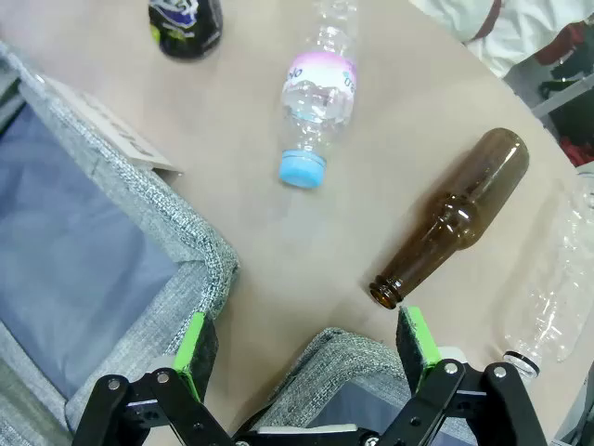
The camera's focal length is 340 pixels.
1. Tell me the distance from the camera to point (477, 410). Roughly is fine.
85 mm
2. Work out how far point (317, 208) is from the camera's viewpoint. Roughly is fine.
260 mm
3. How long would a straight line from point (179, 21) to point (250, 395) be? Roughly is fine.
290 mm
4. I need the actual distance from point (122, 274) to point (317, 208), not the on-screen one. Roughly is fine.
160 mm
